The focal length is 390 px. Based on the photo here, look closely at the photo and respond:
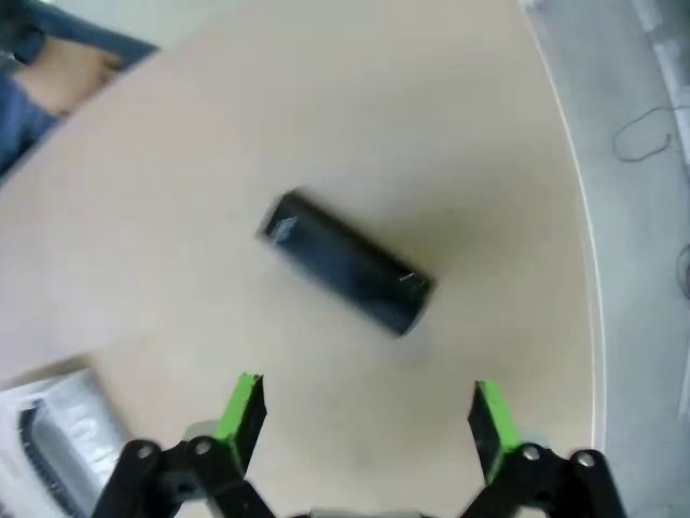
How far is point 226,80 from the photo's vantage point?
257mm

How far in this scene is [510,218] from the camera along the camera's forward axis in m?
0.242

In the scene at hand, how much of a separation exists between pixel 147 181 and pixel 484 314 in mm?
282

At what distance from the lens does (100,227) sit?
317 mm

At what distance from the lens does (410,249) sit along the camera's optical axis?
0.260 metres

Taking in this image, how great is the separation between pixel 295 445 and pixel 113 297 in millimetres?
219

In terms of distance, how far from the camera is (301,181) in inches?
10.44

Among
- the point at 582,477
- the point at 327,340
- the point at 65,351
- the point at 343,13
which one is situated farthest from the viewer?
the point at 65,351

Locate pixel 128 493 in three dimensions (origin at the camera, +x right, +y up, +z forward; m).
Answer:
(-0.049, -0.052, 0.072)

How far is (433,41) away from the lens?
0.220 metres

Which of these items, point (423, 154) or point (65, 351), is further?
point (65, 351)

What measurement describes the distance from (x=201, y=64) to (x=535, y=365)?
33.8 centimetres

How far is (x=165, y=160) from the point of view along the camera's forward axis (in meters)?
0.284

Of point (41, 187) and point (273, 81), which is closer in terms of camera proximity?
point (273, 81)

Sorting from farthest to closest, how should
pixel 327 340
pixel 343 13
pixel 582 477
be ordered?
pixel 327 340
pixel 343 13
pixel 582 477

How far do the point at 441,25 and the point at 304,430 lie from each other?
0.328m

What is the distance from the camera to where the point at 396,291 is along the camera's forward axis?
22.5 cm

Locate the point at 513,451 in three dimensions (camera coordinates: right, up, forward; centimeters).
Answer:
(4.8, -5.0, 9.4)

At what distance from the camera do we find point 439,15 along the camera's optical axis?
0.700ft

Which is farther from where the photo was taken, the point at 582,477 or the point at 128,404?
the point at 128,404

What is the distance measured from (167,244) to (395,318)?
0.643ft

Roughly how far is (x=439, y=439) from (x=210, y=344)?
0.207 metres

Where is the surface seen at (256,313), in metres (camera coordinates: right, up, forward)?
(-0.064, -0.033, 0.300)
